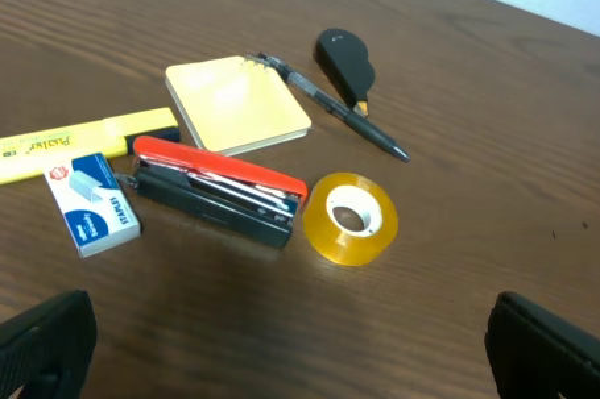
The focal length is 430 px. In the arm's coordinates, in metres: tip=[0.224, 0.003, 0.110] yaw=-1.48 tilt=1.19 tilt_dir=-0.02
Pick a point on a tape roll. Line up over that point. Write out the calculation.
Tape roll: pixel (344, 190)
Spot straight below the gripper: below the image
Offset right in the image ≈ 0.066 m
Offset up in the image ≈ 0.125 m
Image right, in the arm's axes = (cos(yaw), sin(yaw)) = (cos(-1.48), sin(-1.48)) = (0.091, -0.996)
Image up, in the arm's axes = (-sin(yaw), cos(yaw)) = (0.996, 0.091)
Move = offset right × image right + offset up × image up = 0.066 × (0.091, -0.996) + 0.125 × (0.996, 0.091) = (0.131, -0.054) m
Target = tip + move = (0.224, 0.003) + (0.131, -0.054) = (0.355, -0.051) m
Length of the move = √(0.131² + (-0.054)²) = 0.142 m
Already lined up (within 0.02 m)? 0.142 ≥ 0.02, so no
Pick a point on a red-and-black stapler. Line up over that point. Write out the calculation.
Red-and-black stapler: pixel (236, 194)
Spot straight below the gripper: below the image
Offset right in the image ≈ 0.000 m
Offset up in the image ≈ 0.108 m
Image right, in the arm's axes = (cos(yaw), sin(yaw)) = (cos(-1.48), sin(-1.48)) = (0.091, -0.996)
Image up, in the arm's axes = (-sin(yaw), cos(yaw)) = (0.996, 0.091)
Move = offset right × image right + offset up × image up = 0.000 × (0.091, -0.996) + 0.108 × (0.996, 0.091) = (0.108, 0.010) m
Target = tip + move = (0.224, 0.003) + (0.108, 0.010) = (0.332, 0.013) m
Length of the move = √(0.108² + 0.010²) = 0.108 m
Already lined up (within 0.02 m)? 0.108 ≥ 0.02, so no
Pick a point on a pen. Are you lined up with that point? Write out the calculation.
Pen: pixel (361, 127)
Spot straight below the gripper: below the image
Offset right in the image ≈ 0.089 m
Offset up in the image ≈ 0.196 m
Image right, in the arm's axes = (cos(yaw), sin(yaw)) = (cos(-1.48), sin(-1.48)) = (0.091, -0.996)
Image up, in the arm's axes = (-sin(yaw), cos(yaw)) = (0.996, 0.091)
Move = offset right × image right + offset up × image up = 0.089 × (0.091, -0.996) + 0.196 × (0.996, 0.091) = (0.203, -0.071) m
Target = tip + move = (0.224, 0.003) + (0.203, -0.071) = (0.427, -0.068) m
Length of the move = √(0.203² + (-0.071)²) = 0.215 m
Lined up (within 0.02 m)? 0.215 ≥ 0.02, so no
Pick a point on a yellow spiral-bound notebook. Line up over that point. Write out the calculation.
Yellow spiral-bound notebook: pixel (241, 113)
Spot straight below the gripper: below the image
Offset right in the image ≈ -0.002 m
Offset up in the image ≈ 0.180 m
Image right, in the arm's axes = (cos(yaw), sin(yaw)) = (cos(-1.48), sin(-1.48)) = (0.091, -0.996)
Image up, in the arm's axes = (-sin(yaw), cos(yaw)) = (0.996, 0.091)
Move = offset right × image right + offset up × image up = -0.002 × (0.091, -0.996) + 0.180 × (0.996, 0.091) = (0.179, 0.018) m
Target = tip + move = (0.224, 0.003) + (0.179, 0.018) = (0.403, 0.021) m
Length of the move = √(0.179² + 0.018²) = 0.180 m
Already lined up (within 0.02 m)? 0.180 ≥ 0.02, so no
